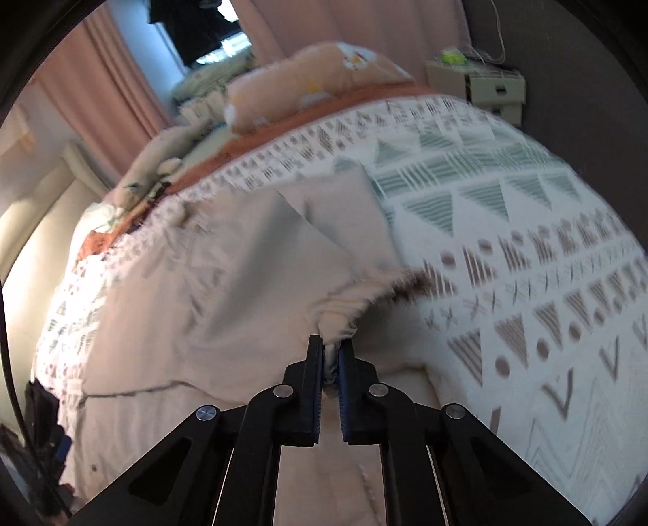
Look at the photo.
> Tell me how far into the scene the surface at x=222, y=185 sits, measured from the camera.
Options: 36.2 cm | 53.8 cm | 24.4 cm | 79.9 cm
53.8 cm
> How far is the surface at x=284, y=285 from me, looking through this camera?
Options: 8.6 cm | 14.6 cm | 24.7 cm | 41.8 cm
24.7 cm
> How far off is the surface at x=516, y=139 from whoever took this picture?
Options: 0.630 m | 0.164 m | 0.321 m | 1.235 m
0.321 m
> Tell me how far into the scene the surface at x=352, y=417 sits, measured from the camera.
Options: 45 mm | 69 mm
69 mm
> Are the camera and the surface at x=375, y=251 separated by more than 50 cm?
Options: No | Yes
No
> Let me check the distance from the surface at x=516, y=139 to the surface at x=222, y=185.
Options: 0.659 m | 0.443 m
0.659 m
